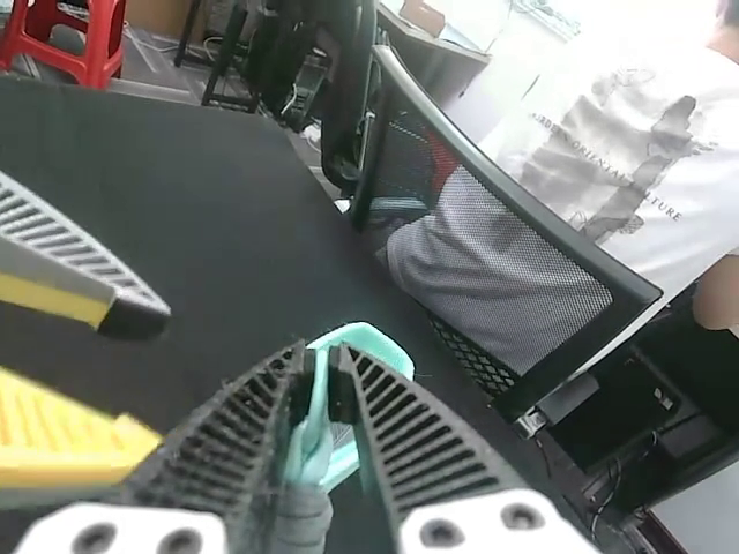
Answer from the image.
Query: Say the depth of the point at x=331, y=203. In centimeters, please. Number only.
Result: 60.0
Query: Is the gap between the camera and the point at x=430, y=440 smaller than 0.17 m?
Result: yes
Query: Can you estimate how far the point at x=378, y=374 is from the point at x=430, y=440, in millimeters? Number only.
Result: 23
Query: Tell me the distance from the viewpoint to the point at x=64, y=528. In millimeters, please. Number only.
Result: 71
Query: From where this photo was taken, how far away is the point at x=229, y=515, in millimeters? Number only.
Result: 76
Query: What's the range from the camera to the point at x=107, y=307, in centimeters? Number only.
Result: 12.6
